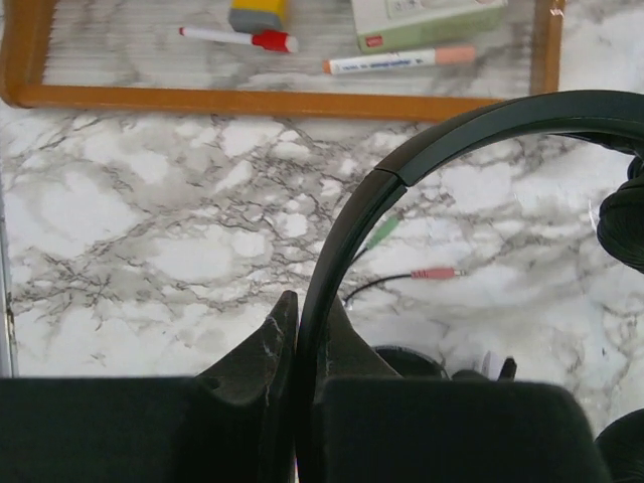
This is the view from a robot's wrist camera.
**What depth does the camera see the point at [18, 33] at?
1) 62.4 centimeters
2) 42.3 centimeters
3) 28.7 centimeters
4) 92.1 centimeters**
2)

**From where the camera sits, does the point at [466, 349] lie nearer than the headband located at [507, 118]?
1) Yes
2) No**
2)

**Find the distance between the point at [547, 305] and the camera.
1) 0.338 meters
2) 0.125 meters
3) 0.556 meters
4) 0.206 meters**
1)

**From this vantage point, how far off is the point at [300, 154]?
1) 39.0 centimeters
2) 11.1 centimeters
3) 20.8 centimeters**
1)

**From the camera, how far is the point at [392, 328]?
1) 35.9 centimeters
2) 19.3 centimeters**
1)

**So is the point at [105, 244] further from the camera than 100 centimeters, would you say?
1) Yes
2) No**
2)

